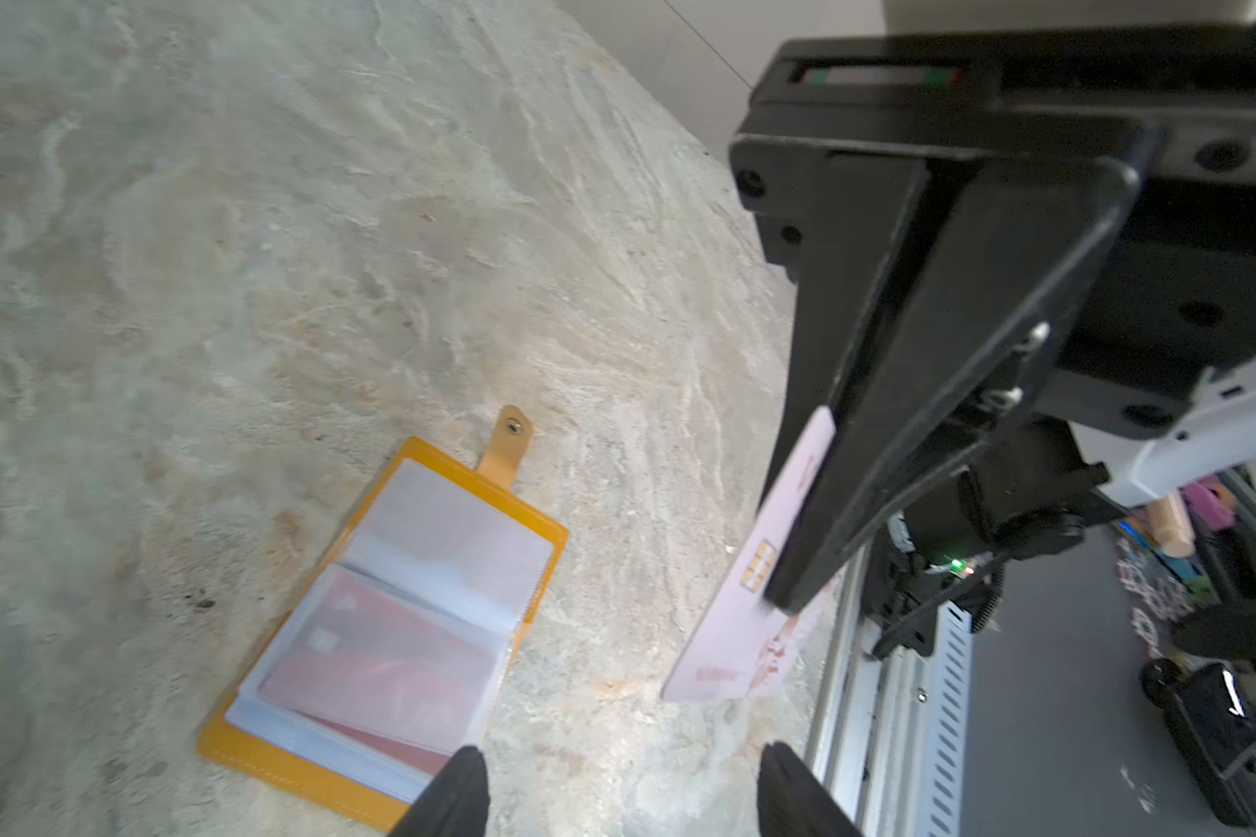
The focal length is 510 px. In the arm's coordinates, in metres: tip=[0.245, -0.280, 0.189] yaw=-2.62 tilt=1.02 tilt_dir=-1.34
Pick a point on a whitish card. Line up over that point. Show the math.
Whitish card: pixel (737, 634)
Spot straight below the gripper: (454, 773)
Gap right in the picture ≈ 0.018 m
Gap up in the picture ≈ 0.022 m
Picture right, in the arm's axes = (cos(yaw), sin(yaw)) = (cos(-2.62), sin(-2.62)) = (-0.867, -0.498)
Picture up, in the arm's axes = (-sin(yaw), cos(yaw)) = (0.498, -0.867)
Move = gap right × picture right + gap up × picture up = 0.018 × (-0.867, -0.498) + 0.022 × (0.498, -0.867) = (-0.005, -0.028) m
New position = tip + move = (0.245, -0.280) + (-0.005, -0.028) = (0.240, -0.308) m
Distance to move = √((-0.005)² + (-0.028)²) = 0.028 m
Lined up to begin with (within 0.02 m)? 0.028 ≥ 0.02, so no
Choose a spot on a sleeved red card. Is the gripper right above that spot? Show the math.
Sleeved red card: pixel (385, 665)
Spot straight below the gripper: (454, 773)
Gap right in the picture ≈ -0.039 m
Gap up in the picture ≈ 0.042 m
Picture right, in the arm's axes = (cos(yaw), sin(yaw)) = (cos(-2.62), sin(-2.62)) = (-0.867, -0.498)
Picture up, in the arm's axes = (-sin(yaw), cos(yaw)) = (0.498, -0.867)
Move = gap right × picture right + gap up × picture up = -0.039 × (-0.867, -0.498) + 0.042 × (0.498, -0.867) = (0.055, -0.017) m
New position = tip + move = (0.245, -0.280) + (0.055, -0.017) = (0.300, -0.297) m
Distance to move = √(0.055² + (-0.017)²) = 0.058 m
Lined up (within 0.02 m)? 0.058 ≥ 0.02, so no
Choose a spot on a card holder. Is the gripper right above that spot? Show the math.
Card holder: pixel (279, 764)
Spot straight below the gripper: (454, 773)
Gap right in the picture ≈ -0.073 m
Gap up in the picture ≈ 0.004 m
Picture right, in the arm's axes = (cos(yaw), sin(yaw)) = (cos(-2.62), sin(-2.62)) = (-0.867, -0.498)
Picture up, in the arm's axes = (-sin(yaw), cos(yaw)) = (0.498, -0.867)
Move = gap right × picture right + gap up × picture up = -0.073 × (-0.867, -0.498) + 0.004 × (0.498, -0.867) = (0.065, 0.033) m
New position = tip + move = (0.245, -0.280) + (0.065, 0.033) = (0.310, -0.247) m
Distance to move = √(0.065² + 0.033²) = 0.073 m
Lined up (within 0.02 m)? 0.073 ≥ 0.02, so no
